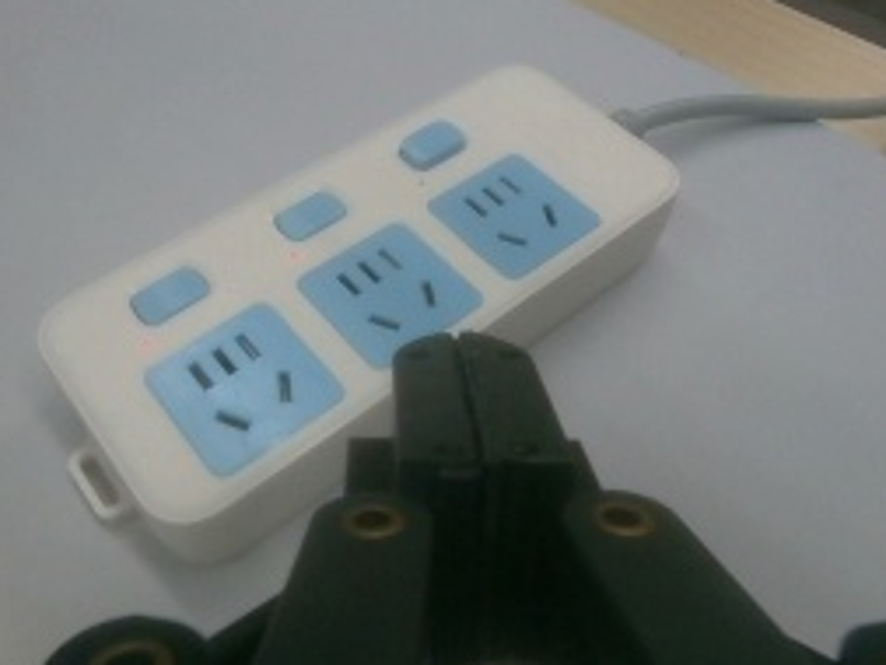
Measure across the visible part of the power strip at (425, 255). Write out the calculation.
Physical size ≈ 17.7 cm
Edges: (74, 472), (626, 133)
Size in the image = sqrt((626 - 74)^2 + (472 - 133)^2) = 648 px
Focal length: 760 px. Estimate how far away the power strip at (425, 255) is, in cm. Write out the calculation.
Distance = focal length * physical size / size in the image = 760 * 17.7 / 648 = 20.8 cm
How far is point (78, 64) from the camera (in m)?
0.28
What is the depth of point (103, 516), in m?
0.18
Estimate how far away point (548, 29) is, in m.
0.30
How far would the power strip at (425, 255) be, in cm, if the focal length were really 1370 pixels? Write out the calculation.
Distance = focal length * physical size / size in the image = 1370 * 17.7 / 648 = 37.4 cm
